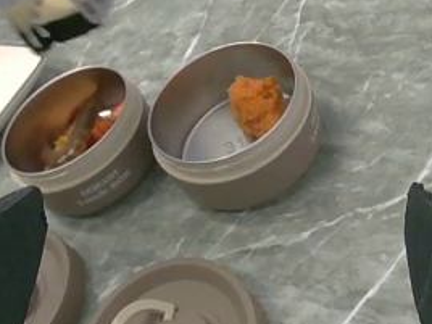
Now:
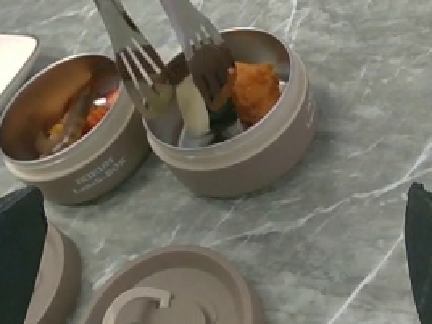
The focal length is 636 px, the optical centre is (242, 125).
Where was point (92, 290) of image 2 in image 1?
[97, 302]
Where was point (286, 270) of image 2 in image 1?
[289, 283]
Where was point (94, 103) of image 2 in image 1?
[99, 116]
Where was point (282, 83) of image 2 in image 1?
[287, 96]
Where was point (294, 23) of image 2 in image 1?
[297, 37]
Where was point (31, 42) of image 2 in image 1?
[36, 54]
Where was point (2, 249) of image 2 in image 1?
on the gripper
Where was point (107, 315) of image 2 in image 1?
out of view
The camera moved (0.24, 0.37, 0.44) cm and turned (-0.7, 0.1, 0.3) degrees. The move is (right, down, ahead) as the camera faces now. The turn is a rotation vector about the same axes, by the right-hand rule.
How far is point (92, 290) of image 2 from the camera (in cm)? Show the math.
Match in image 1: (97, 302)
Lens distortion: small
Without the rotation = (97, 302) rotated by (0.7, -0.1, -0.3) degrees = (97, 294)
Parallax in x = 97 - 92 = 5 px, too small to triangulate
Depth ≈ 42.1 cm
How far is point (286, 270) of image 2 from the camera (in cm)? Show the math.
Match in image 1: (289, 283)
Lens distortion: small
Without the rotation = (289, 283) rotated by (0.7, -0.1, -0.3) degrees = (289, 275)
Parallax in y = 275 - 270 = 5 px, too small to triangulate
Depth ≈ 37.7 cm
